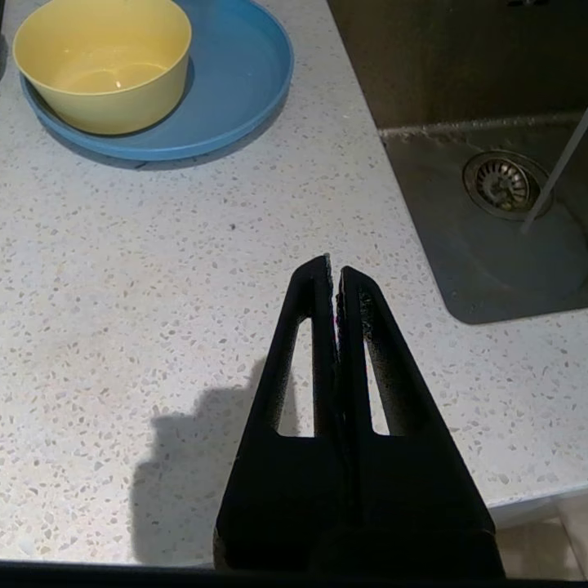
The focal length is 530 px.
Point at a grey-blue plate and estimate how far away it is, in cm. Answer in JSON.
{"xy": [244, 73], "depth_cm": 40.2}
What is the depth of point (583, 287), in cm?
57.7
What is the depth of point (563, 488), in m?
0.265
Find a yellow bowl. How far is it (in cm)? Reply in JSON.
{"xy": [104, 60], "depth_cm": 39.5}
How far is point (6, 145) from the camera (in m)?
0.363
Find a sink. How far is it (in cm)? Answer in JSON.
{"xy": [570, 261], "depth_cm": 59.4}
